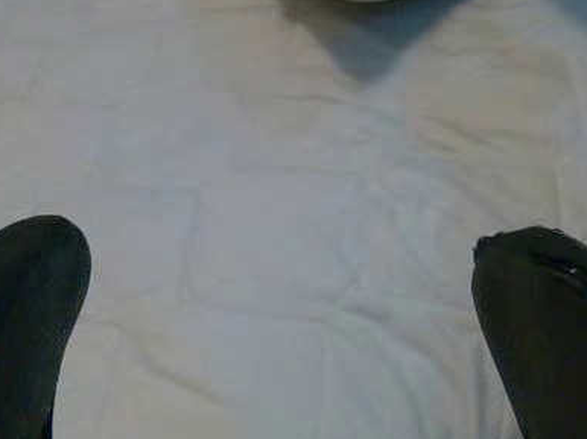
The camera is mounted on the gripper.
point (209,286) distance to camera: 37.7 cm
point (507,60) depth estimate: 46.6 cm
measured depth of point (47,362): 8.2 cm
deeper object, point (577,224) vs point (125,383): point (577,224)
